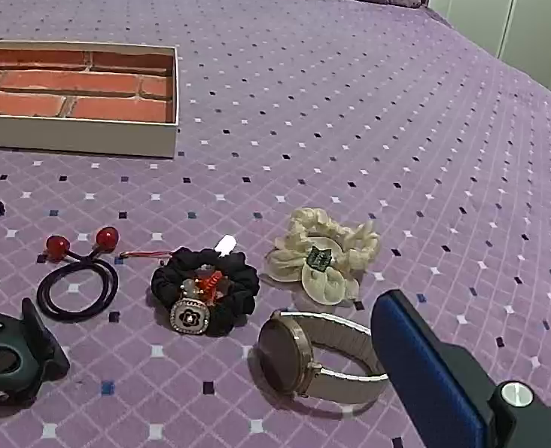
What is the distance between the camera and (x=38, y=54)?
0.538 metres

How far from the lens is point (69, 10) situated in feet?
2.616

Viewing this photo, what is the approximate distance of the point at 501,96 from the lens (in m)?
0.781

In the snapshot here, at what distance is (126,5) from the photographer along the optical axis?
2.881ft

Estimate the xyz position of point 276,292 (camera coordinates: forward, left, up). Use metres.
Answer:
(0.308, -0.002, -0.045)

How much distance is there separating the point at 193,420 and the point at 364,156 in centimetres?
35.1

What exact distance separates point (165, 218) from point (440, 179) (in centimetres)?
29.8

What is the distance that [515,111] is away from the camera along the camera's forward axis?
737 mm

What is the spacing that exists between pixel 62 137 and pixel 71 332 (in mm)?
211

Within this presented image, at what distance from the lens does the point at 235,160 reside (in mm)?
439

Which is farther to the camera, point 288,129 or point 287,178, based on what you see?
point 288,129

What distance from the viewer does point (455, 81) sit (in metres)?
0.790

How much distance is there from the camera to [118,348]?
0.245 metres

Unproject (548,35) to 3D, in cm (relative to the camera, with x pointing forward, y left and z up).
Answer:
(160.4, -119.9, 71.6)

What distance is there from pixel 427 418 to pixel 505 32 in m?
1.859

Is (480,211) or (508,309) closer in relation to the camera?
(508,309)

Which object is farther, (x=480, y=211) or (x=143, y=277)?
(x=480, y=211)

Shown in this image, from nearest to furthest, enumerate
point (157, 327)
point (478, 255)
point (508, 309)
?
point (157, 327)
point (508, 309)
point (478, 255)

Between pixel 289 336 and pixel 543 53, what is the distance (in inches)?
77.46

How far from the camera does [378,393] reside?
0.807 feet

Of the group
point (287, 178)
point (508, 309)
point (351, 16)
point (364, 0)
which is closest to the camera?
point (508, 309)

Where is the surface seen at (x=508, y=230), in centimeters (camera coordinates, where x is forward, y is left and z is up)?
(41.8, -23.1, -1.3)

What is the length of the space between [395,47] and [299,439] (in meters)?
0.863
